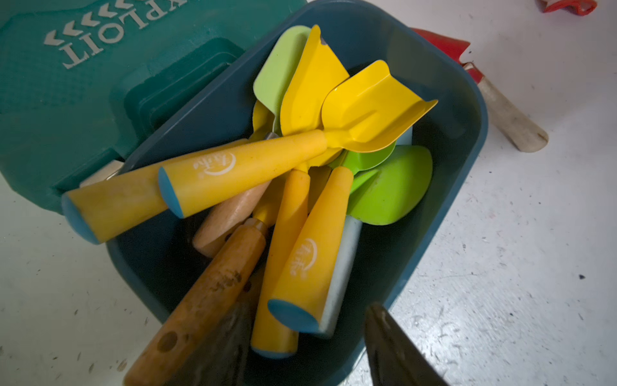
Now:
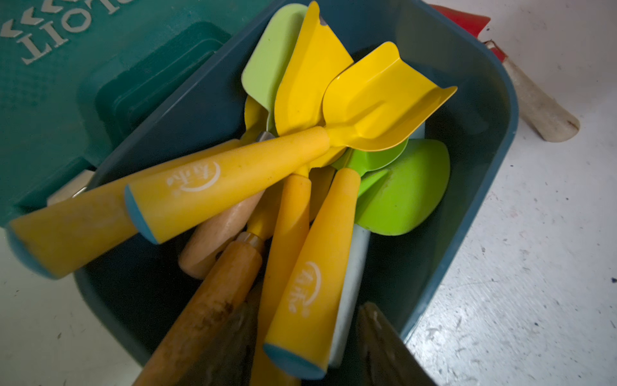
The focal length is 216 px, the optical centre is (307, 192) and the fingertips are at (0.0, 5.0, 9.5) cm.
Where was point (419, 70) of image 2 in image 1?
[407, 85]
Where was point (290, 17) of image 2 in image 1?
[296, 37]
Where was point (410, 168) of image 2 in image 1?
[397, 169]
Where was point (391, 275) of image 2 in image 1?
[378, 261]
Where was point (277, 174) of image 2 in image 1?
[281, 167]
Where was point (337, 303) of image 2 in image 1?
[329, 277]
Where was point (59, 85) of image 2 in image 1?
[94, 87]
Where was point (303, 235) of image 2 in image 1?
[302, 221]
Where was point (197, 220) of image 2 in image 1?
[215, 199]
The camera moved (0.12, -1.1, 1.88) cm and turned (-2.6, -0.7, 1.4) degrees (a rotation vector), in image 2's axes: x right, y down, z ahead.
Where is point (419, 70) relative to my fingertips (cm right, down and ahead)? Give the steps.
Same point in image 1: (407, 85)
Lens distortion: small
Without the rotation = (407, 85) rotated by (2.6, 0.7, -1.4) degrees = (410, 69)
Parallax in x = 410 - 419 = -9 px, too small to triangulate
Depth ~ 17.1 cm
Right of the camera ~ 8.9 cm
Down from the camera ~ -9.0 cm
From the fingertips = (right, down, depth) - fingertips = (8.9, -9.0, 17.1) - (0.0, 5.0, 9.5) = (8.9, -14.0, 7.6) cm
Between the fingers? no
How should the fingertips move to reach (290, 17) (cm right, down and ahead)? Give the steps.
Same point in image 1: (296, 37)
Lens distortion: small
Without the rotation = (296, 37) rotated by (2.6, 0.7, -1.4) degrees = (294, 22)
Parallax in y = 22 - 17 = 5 px, too small to triangulate
Depth ~ 13.8 cm
Right of the camera ~ -1.1 cm
Down from the camera ~ -10.5 cm
From the fingertips = (right, down, depth) - fingertips = (-1.1, -10.5, 13.8) - (0.0, 5.0, 9.5) = (-1.1, -15.5, 4.3) cm
Between the fingers? no
